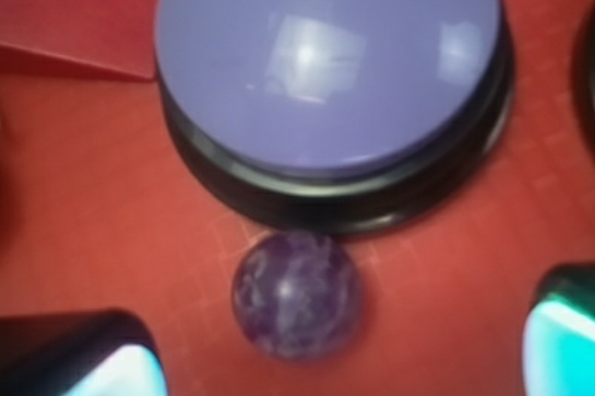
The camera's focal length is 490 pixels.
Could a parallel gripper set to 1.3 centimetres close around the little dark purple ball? no
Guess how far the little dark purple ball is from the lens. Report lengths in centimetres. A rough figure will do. 9 centimetres
